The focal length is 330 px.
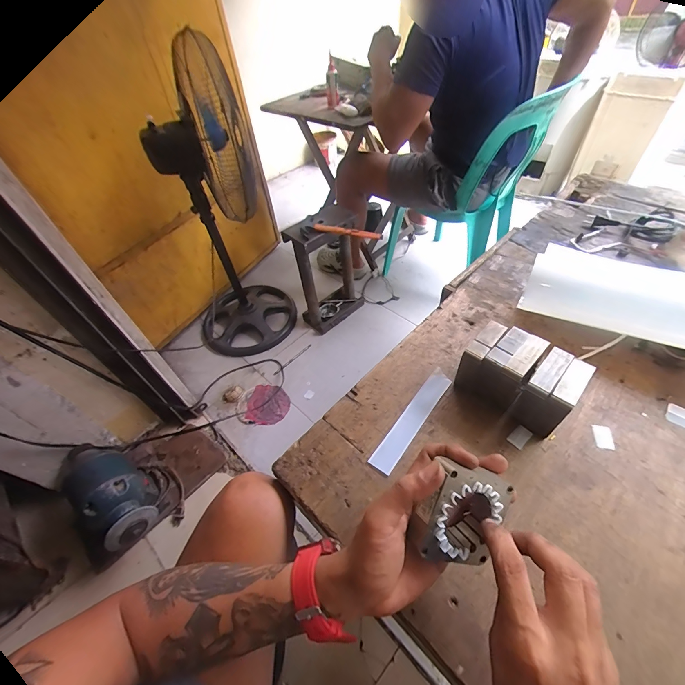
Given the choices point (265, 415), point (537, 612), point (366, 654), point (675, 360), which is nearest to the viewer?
point (537, 612)

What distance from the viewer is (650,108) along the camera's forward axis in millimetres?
1726

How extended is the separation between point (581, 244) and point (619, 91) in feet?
6.403

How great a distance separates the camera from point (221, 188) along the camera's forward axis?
3.501 feet

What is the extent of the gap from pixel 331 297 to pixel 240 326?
0.431m

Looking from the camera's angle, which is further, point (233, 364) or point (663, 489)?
point (233, 364)

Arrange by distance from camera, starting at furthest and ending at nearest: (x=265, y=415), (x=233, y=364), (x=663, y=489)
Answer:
1. (x=233, y=364)
2. (x=265, y=415)
3. (x=663, y=489)

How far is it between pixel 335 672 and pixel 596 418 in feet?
2.234

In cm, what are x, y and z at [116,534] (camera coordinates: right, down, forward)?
(-47.5, 40.4, 69.0)

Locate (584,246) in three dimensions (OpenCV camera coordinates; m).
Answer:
(0.462, -0.183, 0.625)

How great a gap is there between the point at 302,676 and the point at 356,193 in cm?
142.8

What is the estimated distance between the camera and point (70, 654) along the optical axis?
0.824 feet

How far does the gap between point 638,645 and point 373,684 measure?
0.552 meters

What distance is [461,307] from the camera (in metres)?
0.551

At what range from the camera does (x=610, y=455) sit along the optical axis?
37.9 cm

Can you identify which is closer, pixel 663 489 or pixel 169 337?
pixel 663 489

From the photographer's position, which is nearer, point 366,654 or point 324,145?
point 366,654

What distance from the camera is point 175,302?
4.888 ft

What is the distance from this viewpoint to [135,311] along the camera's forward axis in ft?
4.573

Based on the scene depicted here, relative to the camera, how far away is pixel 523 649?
0.199 metres

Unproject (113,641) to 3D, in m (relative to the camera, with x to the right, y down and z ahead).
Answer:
(-0.197, 0.257, 0.283)

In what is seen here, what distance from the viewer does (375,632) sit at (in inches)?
26.34

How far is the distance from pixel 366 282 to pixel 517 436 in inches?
51.22
